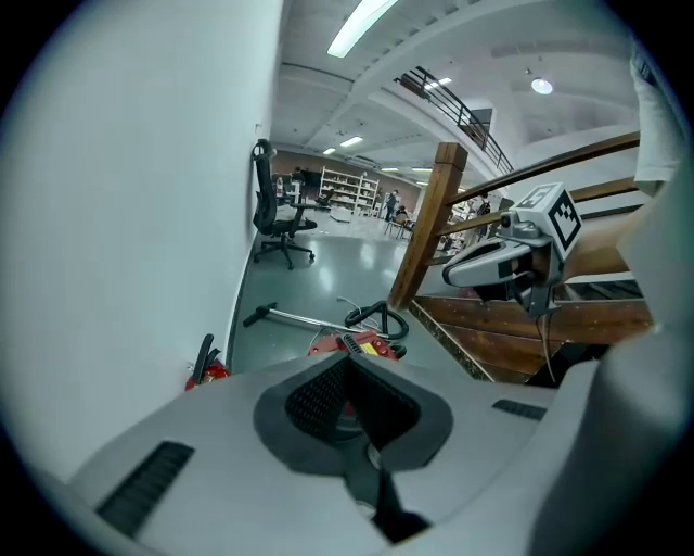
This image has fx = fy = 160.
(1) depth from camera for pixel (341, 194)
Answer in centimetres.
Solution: 518.6 centimetres
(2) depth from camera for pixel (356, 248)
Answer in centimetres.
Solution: 264.9 centimetres
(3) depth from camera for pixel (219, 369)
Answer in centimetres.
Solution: 30.1 centimetres
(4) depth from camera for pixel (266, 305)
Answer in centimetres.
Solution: 102.3 centimetres
